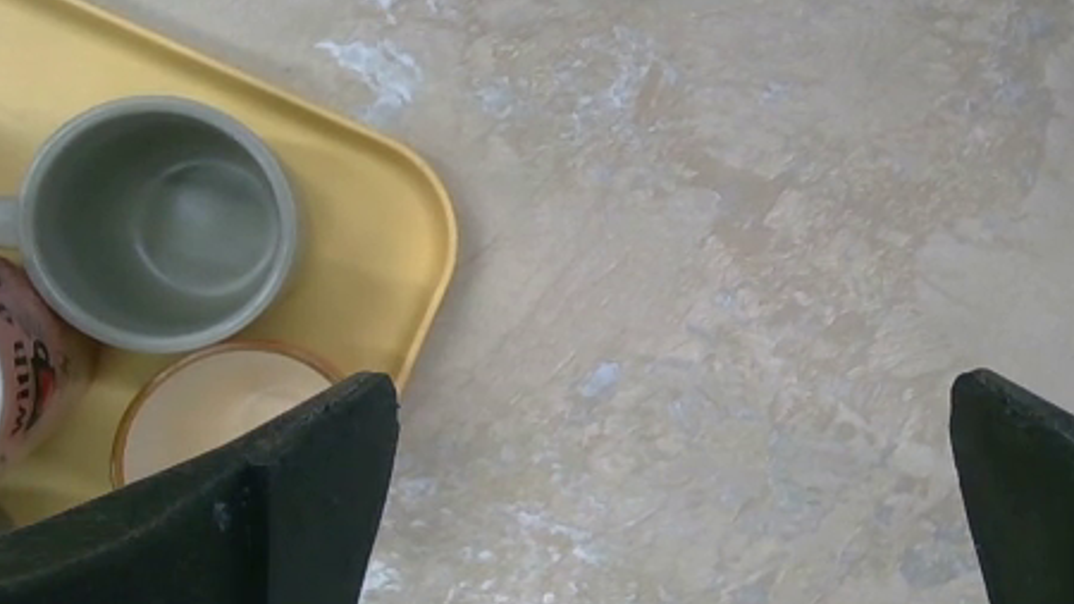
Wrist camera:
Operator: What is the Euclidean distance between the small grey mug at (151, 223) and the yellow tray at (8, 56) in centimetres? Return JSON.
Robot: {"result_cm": 6.5}
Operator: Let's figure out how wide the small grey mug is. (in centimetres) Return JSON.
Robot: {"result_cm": 6.6}
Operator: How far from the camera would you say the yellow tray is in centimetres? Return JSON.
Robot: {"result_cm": 27.6}
